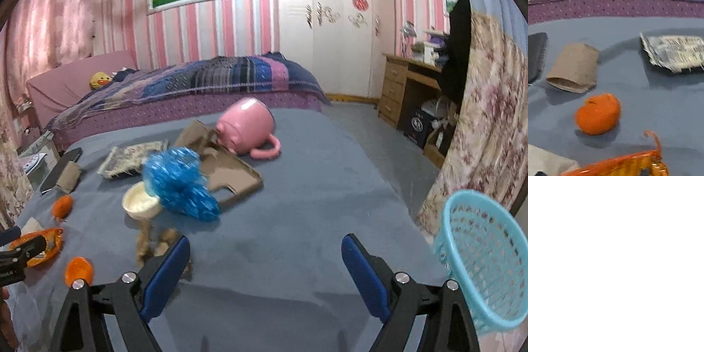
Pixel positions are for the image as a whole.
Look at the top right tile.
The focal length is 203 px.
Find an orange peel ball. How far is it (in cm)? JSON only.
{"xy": [598, 114], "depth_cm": 17.8}
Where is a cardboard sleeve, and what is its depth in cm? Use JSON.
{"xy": [574, 68], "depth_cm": 21.7}
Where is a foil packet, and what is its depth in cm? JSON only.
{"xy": [685, 53], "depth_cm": 25.9}
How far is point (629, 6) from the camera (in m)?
0.910
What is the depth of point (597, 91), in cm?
22.7
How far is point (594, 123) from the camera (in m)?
0.177
